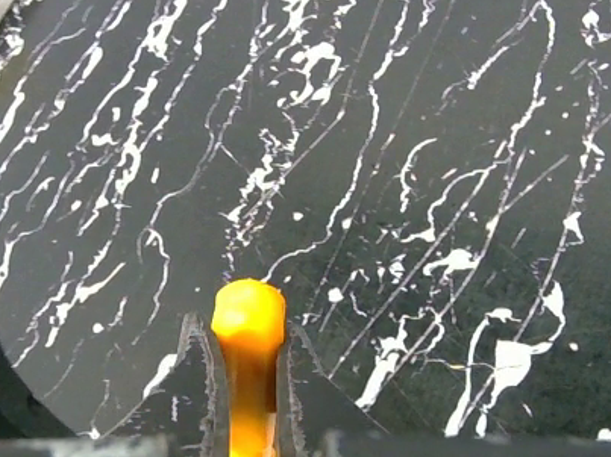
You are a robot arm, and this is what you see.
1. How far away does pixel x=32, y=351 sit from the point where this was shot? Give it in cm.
32.6
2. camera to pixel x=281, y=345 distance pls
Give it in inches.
4.8
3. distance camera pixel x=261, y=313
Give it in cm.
12.0
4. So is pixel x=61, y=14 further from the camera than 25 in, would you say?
No.
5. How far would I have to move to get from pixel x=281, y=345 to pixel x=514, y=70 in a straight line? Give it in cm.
21.9
